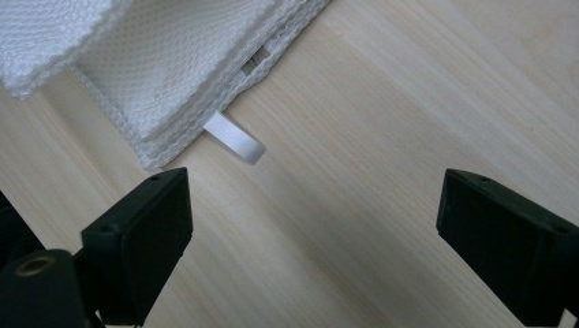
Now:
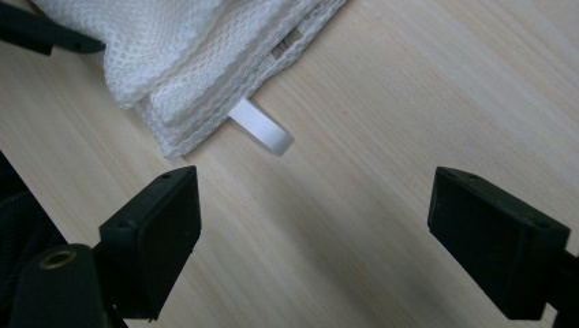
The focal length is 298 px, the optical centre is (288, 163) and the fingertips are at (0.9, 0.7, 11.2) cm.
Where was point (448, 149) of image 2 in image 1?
[406, 154]
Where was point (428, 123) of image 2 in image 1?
[386, 130]
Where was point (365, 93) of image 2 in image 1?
[329, 104]
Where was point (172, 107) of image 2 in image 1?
[148, 124]
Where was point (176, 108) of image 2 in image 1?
[152, 125]
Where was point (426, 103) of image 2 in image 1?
[384, 112]
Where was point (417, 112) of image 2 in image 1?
[376, 120]
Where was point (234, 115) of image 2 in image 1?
[209, 127]
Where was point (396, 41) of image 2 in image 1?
[356, 57]
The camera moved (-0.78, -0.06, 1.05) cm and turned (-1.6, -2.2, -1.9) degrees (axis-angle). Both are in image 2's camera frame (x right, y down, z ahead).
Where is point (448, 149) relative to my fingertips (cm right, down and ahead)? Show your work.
Same point in image 1: (406, 154)
Lens distortion: small
Without the rotation = (406, 154) rotated by (1.6, 2.2, 1.9) degrees = (420, 150)
Disparity in x = 420 - 448 = -28 px
Pixels from centre = 420 - 288 = 132 px
Depth = (focal length * move right - pixels from centre * move ahead) / disparity = (298 * (-0.78) - 132 * 1.05) / (-28) = (-232.44 - 138.6) / (-28) = -371.04 / (-28) = 13.3 cm
Right of the camera = (x - centre x) * depth / focal length = (448 - 288) * 13.3 / 298 = 7.1 cm
Down from the camera = (y - centre y) * depth / focal length = (149 - 163) * 13.3 / 298 = -0.6 cm
From the fingertips = (right, down, depth) - fingertips = (7.1, -0.6, 13.3) - (0.9, 0.7, 11.2) = (6.2, -1.3, 2.1) cm
If I closed now, would that point be between the fingertips? no
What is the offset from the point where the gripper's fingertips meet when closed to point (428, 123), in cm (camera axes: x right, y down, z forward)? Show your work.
Same point in image 1: (386, 130)
Lens distortion: small
Without the rotation = (386, 130) rotated by (1.6, 2.2, 1.9) degrees = (400, 125)
Disparity in x = 400 - 428 = -28 px
Pixels from centre = 400 - 288 = 112 px
Depth = (focal length * move right - pixels from centre * move ahead) / disparity = (298 * (-0.78) - 112 * 1.05) / (-28) = (-232.44 - 117.6) / (-28) = -350.04 / (-28) = 12.5 cm
Right of the camera = (x - centre x) * depth / focal length = (428 - 288) * 12.5 / 298 = 5.9 cm
Down from the camera = (y - centre y) * depth / focal length = (123 - 163) * 12.5 / 298 = -1.7 cm
From the fingertips = (right, down, depth) - fingertips = (5.9, -1.7, 12.5) - (0.9, 0.7, 11.2) = (5.0, -2.4, 1.3) cm
If I closed now, would that point be between the fingertips? no
